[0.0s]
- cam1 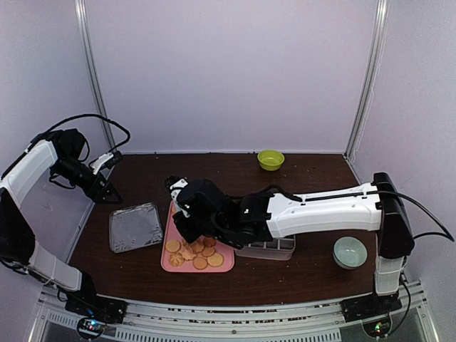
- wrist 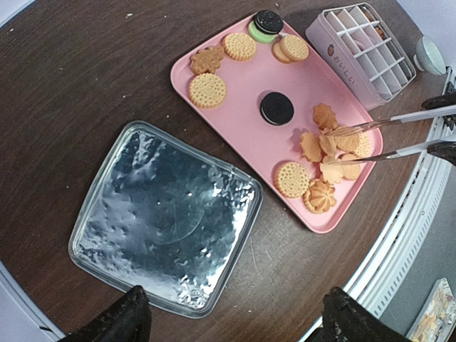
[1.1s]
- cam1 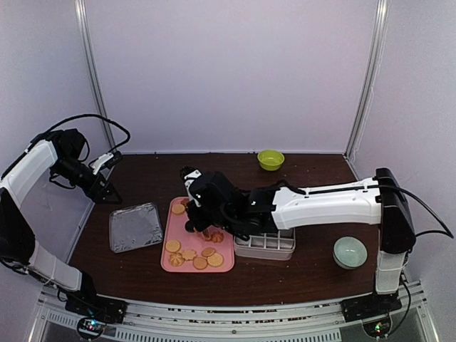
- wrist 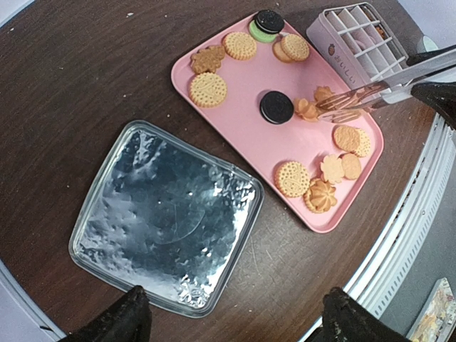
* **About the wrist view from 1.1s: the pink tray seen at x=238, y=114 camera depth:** 0.30 metres
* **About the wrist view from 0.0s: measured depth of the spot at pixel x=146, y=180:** 0.26 metres
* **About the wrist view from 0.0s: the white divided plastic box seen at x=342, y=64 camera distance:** 0.33 metres
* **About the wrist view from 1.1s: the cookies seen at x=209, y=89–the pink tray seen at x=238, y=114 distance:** 0.05 metres
